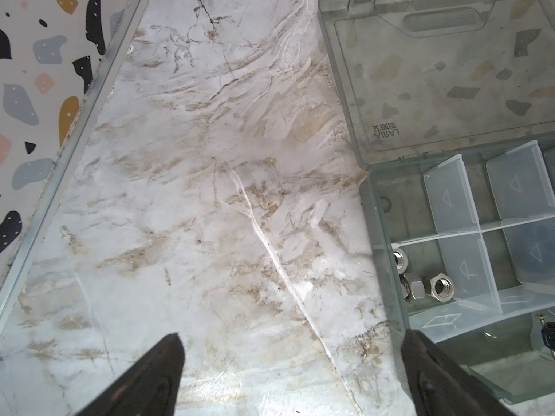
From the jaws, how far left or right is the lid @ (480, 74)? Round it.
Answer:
9 inches to the right
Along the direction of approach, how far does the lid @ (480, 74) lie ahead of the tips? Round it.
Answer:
10 inches
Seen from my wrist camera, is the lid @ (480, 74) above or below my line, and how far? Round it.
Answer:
4 inches up
